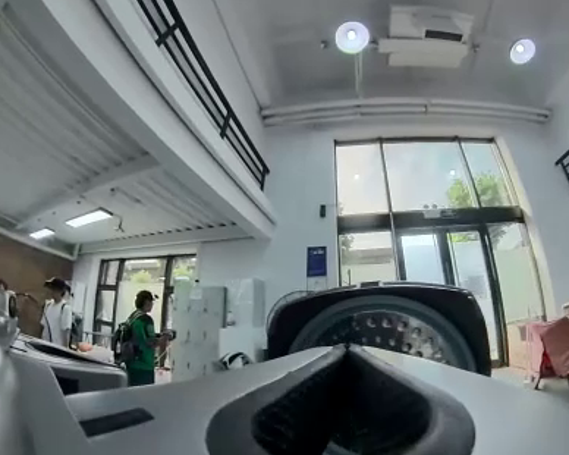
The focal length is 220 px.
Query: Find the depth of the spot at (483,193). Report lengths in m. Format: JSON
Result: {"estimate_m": 2.93}
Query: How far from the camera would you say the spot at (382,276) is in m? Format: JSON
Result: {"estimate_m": 3.02}
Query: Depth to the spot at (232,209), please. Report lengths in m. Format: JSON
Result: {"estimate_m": 2.67}
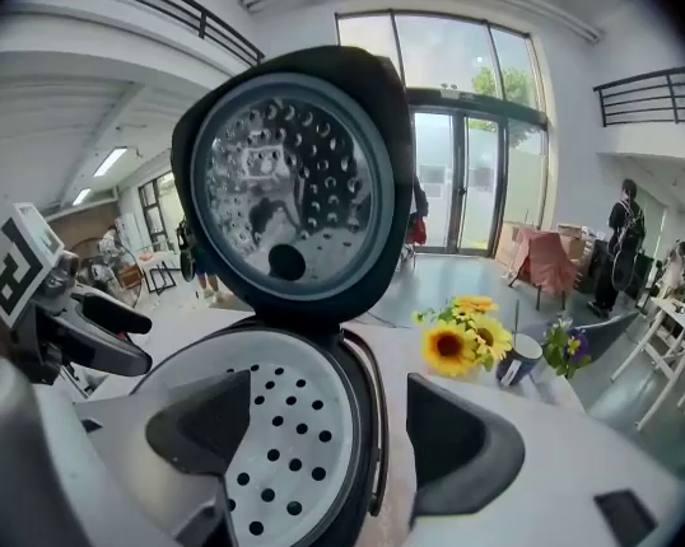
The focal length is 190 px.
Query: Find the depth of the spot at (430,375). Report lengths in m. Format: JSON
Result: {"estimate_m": 0.34}
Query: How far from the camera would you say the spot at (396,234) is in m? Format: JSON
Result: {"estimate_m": 0.16}
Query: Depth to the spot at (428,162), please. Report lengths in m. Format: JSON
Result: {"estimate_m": 2.67}
